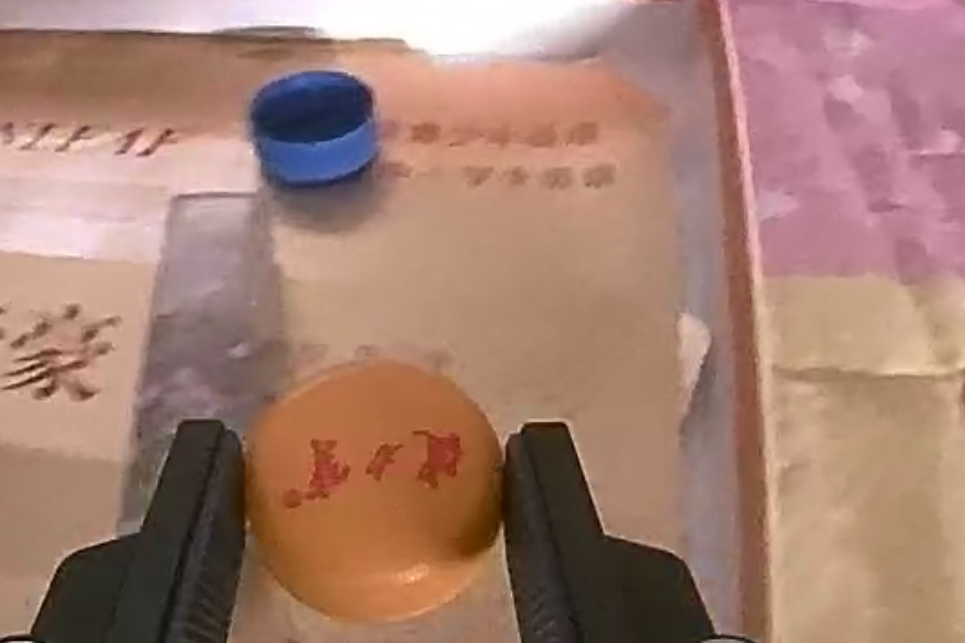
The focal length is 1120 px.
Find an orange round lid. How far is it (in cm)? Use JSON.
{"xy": [377, 473], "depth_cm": 11.8}
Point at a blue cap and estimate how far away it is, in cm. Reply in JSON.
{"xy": [315, 129], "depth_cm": 25.6}
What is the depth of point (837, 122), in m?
0.269
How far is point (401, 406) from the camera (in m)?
0.124
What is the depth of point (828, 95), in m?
0.277
